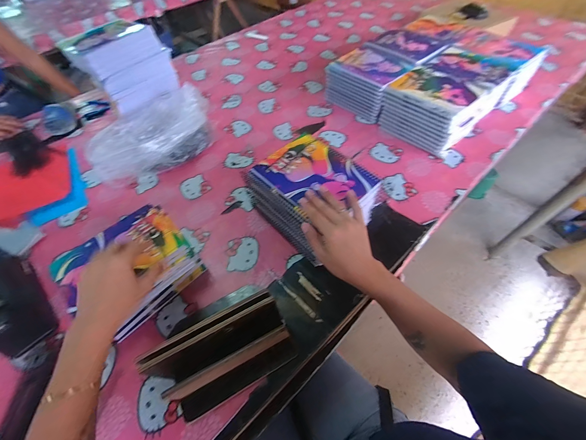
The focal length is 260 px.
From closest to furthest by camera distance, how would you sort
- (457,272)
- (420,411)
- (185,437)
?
(185,437), (420,411), (457,272)

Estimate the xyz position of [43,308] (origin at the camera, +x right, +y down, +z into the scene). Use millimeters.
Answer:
(-488, 173, 505)

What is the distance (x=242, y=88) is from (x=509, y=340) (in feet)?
5.495

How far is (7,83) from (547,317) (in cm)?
257.1

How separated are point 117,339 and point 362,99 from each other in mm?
832

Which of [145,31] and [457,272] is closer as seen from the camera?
[145,31]

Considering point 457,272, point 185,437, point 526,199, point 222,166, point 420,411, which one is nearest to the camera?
point 185,437

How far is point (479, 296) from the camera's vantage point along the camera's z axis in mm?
1397

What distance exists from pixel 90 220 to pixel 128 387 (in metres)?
0.420

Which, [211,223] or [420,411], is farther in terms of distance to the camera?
[420,411]

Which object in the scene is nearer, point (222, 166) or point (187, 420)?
point (187, 420)

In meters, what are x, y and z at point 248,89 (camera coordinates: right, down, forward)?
(-0.164, -0.482, 0.953)

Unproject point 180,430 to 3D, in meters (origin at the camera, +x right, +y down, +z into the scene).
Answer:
(-0.170, 0.318, 0.390)

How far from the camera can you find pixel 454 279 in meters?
1.440

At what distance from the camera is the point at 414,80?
69.5 centimetres

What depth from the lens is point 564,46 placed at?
113.1 cm

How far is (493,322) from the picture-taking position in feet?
4.315

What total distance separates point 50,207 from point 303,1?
2.327m

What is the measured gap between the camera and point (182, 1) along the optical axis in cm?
191.1

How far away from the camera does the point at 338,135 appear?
76.7cm

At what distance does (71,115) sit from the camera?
896mm

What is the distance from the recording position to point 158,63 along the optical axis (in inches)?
30.88

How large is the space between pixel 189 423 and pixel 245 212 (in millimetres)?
400
